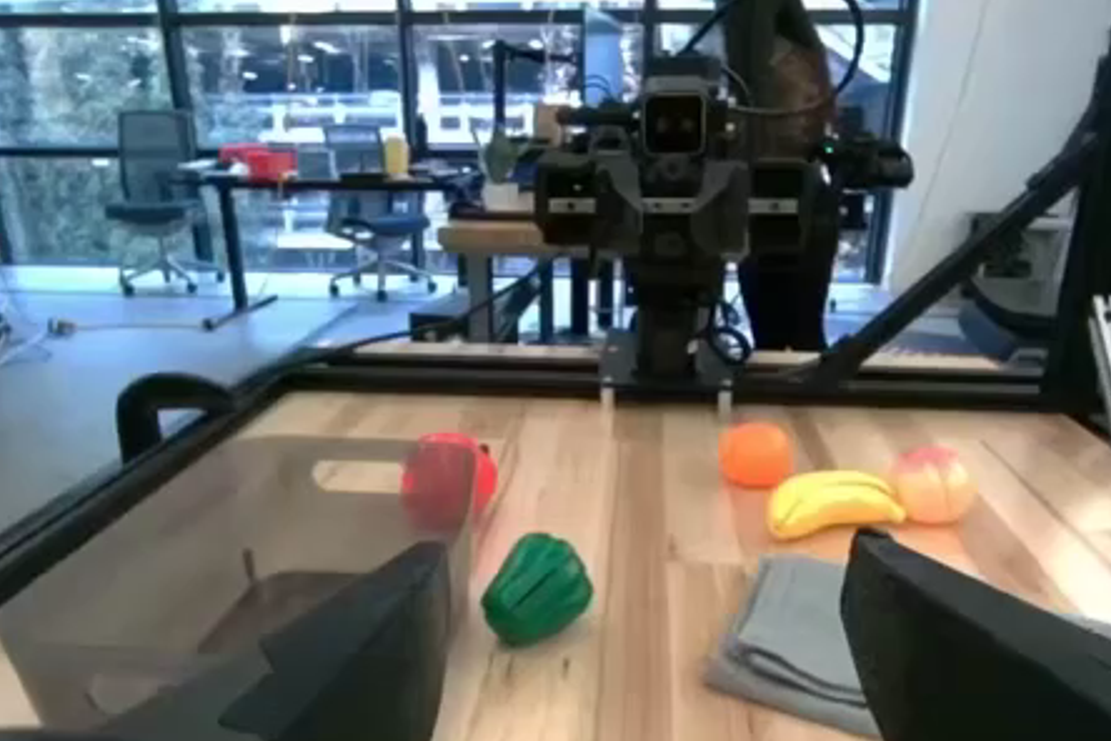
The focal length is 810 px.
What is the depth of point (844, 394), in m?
0.744
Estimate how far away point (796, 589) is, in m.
0.423
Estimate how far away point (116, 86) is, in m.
4.001
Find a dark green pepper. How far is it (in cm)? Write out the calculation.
Position in the image: (539, 594)
Endpoints: (496, 630), (574, 553)
Apparent size = √((574 − 496)² + (630 − 553)²) = 110 px
True size ≈ 5.3 cm
Distance from the camera = focal length × true size ÷ apparent size = 810 × 5.3 ÷ 110 = 39.0 cm
